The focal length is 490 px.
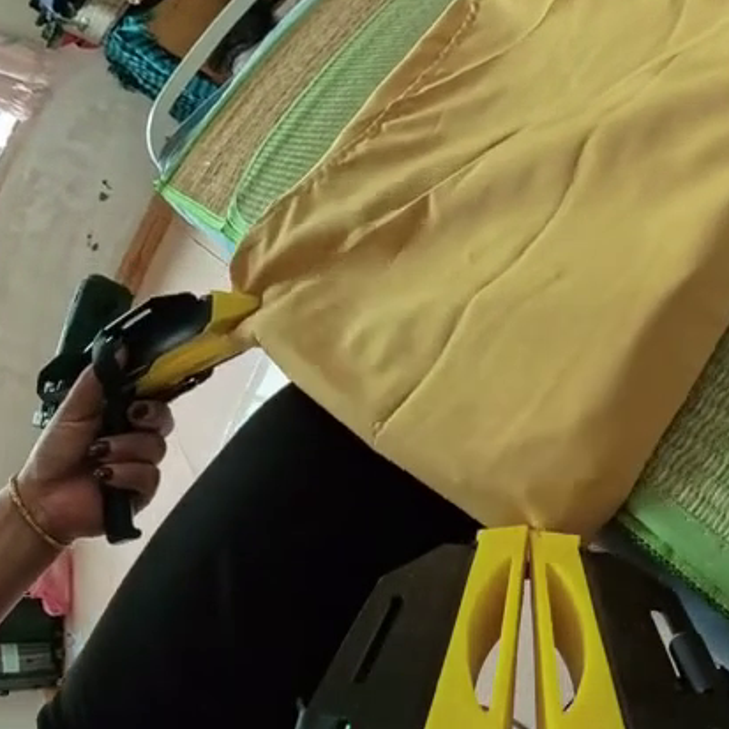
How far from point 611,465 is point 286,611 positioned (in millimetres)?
163

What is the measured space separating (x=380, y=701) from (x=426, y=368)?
14.8 cm

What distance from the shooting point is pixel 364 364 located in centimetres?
22.4

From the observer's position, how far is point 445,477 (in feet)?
0.569

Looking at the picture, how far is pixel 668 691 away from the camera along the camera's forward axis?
0.177ft

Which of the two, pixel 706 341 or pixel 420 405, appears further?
pixel 420 405

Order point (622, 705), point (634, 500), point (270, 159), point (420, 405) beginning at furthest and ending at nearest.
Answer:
1. point (270, 159)
2. point (420, 405)
3. point (634, 500)
4. point (622, 705)

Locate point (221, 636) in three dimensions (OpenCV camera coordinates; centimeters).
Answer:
(-7.7, 12.3, 21.8)

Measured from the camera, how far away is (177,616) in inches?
8.98

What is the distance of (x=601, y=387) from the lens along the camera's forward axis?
15.1 cm

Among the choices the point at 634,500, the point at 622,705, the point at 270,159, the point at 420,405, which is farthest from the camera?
the point at 270,159

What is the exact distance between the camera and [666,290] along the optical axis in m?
0.149

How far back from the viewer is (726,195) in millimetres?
148

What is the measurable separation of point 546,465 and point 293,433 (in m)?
0.150

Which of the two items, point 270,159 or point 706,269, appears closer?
point 706,269

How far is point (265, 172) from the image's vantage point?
1.589ft

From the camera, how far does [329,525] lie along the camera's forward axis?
0.233 m

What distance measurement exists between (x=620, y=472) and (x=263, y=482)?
0.176m

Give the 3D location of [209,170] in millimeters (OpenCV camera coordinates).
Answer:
(-200, -247, 625)

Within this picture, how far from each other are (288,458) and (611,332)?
0.169 m

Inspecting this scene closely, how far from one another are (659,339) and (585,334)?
26 millimetres

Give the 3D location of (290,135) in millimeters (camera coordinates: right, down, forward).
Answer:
(-81, -224, 487)

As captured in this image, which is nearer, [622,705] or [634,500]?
[622,705]
